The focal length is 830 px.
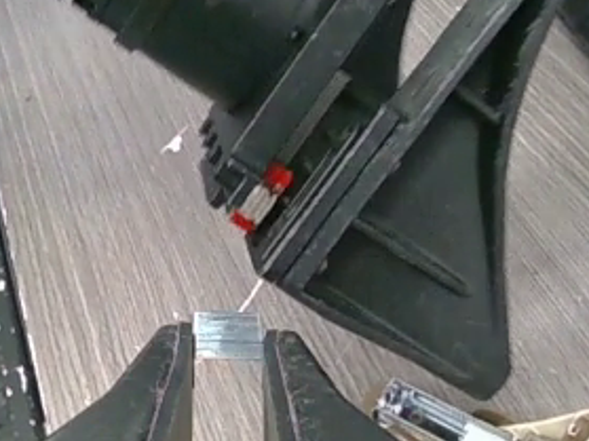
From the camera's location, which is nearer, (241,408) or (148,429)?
(148,429)

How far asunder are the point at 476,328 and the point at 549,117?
0.241 metres

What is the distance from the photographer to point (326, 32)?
0.199 meters

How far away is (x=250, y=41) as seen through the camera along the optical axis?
0.209m

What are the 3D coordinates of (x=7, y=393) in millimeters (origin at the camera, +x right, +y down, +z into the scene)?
(-128, 77, 360)

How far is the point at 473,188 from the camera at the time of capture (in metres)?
0.210

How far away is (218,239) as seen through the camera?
1.331ft

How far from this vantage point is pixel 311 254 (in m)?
0.191

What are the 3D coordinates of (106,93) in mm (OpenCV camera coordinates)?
(-112, -75, 488)

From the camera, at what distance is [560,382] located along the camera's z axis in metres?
0.338

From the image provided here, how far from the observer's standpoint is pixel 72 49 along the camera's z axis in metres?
0.521

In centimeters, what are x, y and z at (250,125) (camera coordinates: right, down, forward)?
(-1.1, -2.3, 20.5)

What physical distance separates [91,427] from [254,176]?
117 mm

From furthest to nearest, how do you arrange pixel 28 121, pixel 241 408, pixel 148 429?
pixel 28 121 → pixel 241 408 → pixel 148 429

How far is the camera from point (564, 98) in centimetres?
44.2

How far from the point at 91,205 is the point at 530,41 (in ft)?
0.954

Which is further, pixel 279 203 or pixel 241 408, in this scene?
pixel 241 408

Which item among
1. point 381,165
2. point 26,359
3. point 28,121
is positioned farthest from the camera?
point 28,121

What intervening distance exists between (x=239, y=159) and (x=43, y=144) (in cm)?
29.0

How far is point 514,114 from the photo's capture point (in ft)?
0.646

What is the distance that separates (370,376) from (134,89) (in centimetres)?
23.5

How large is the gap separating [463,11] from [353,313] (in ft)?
0.250
